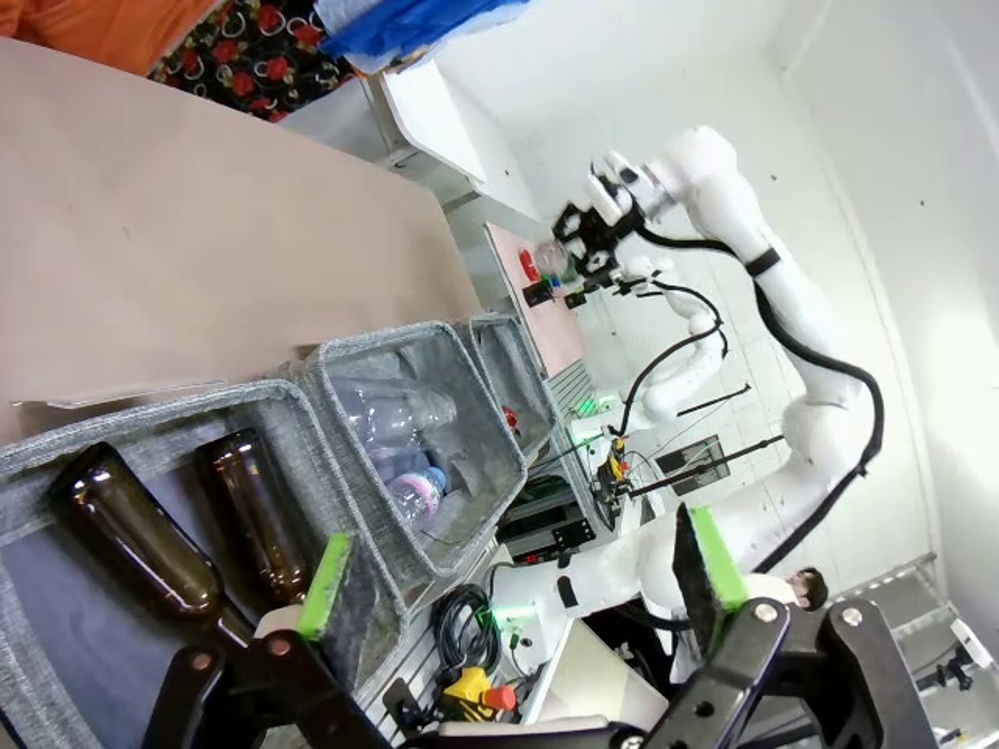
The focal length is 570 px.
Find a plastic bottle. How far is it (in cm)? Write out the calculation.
Pixel: (417, 492)
Edge pixels: (412, 473), (432, 514)
Size in pixels = √((432 − 412)² + (514 − 473)²) = 46 px
Actual size ≈ 4.6 cm
Distance from the camera = focal length × actual size / size in pixels = 570 × 4.6 / 46 = 57.0 cm
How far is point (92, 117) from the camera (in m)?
0.35
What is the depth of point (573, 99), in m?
3.01
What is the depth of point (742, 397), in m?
3.20
